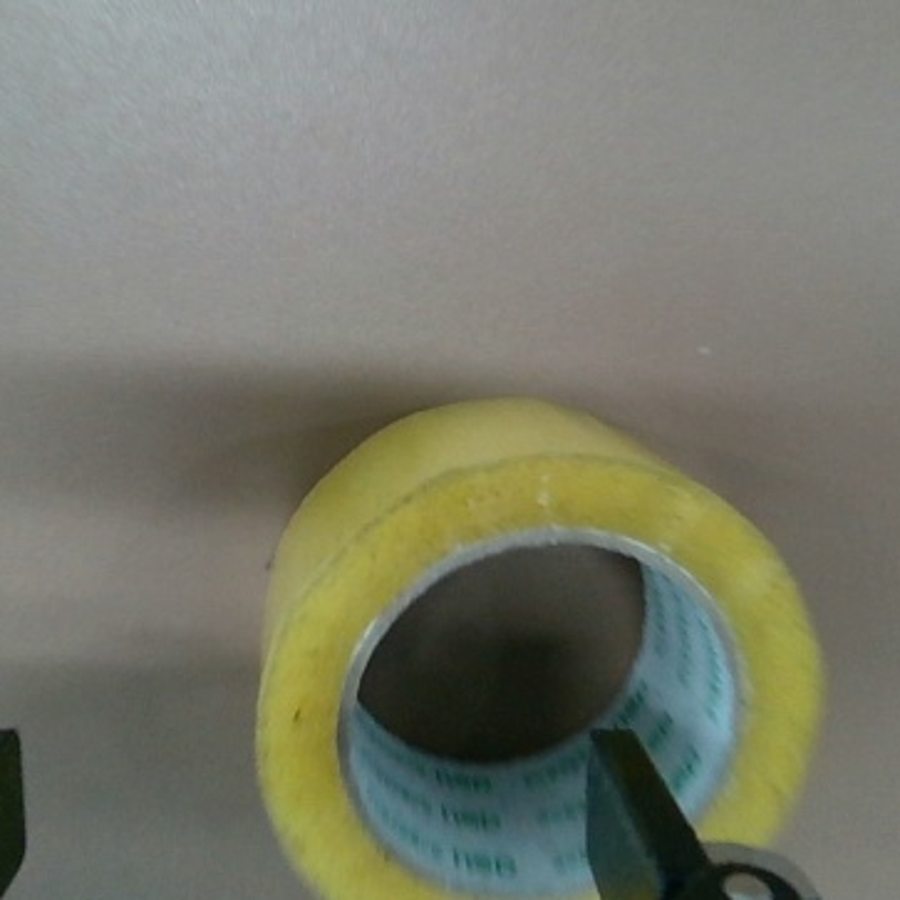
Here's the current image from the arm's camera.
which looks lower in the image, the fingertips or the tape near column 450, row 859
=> the tape near column 450, row 859
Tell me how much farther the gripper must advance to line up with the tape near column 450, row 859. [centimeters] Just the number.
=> 1.9
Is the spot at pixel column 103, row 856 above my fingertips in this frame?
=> no
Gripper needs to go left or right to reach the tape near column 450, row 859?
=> right
